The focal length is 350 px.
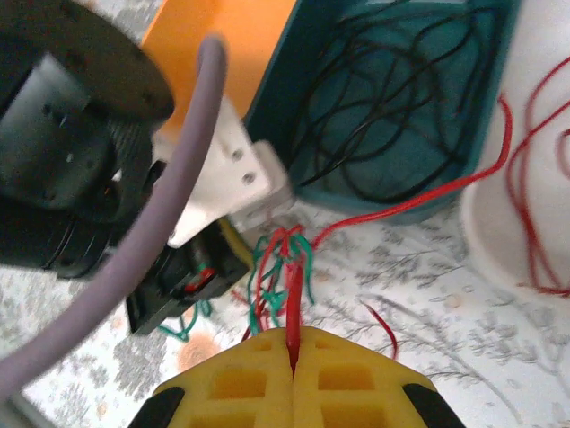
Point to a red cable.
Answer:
(294, 295)

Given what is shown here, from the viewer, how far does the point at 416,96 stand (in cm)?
29.4

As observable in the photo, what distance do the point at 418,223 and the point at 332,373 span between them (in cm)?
21.7

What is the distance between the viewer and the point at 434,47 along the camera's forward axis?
0.999 feet

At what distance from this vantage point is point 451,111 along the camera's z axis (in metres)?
0.279

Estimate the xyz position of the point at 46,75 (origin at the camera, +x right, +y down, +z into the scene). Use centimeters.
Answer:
(-7.2, -4.2, 10.5)

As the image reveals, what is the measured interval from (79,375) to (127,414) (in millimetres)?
67

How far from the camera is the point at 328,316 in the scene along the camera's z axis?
266 millimetres

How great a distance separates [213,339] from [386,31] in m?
0.318

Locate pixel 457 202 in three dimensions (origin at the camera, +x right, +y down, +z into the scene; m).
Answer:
(0.129, -0.008, 0.260)

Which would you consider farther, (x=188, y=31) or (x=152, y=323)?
(x=188, y=31)

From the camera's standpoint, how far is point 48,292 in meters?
0.368

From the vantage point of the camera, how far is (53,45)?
0.108 meters

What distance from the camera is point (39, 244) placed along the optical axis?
15.7cm

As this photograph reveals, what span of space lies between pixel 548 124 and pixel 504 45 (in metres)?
0.079

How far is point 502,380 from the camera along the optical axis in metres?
0.217

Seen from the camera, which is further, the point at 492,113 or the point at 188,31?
the point at 188,31

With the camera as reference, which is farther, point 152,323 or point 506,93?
point 506,93
